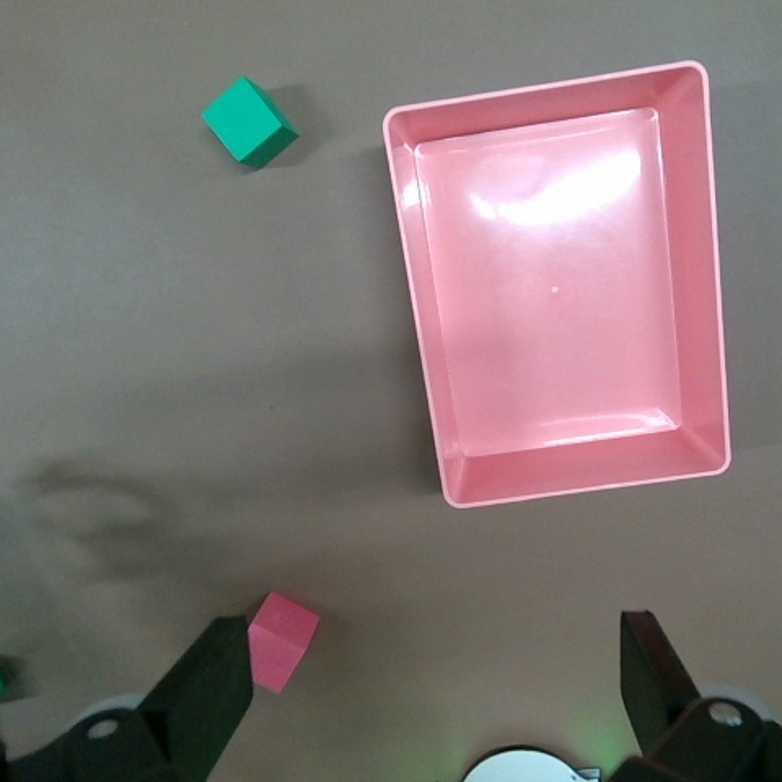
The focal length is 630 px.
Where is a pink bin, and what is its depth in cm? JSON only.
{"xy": [556, 202], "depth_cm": 57.0}
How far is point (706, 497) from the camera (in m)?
0.635
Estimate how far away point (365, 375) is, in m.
0.611
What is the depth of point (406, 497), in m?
0.640
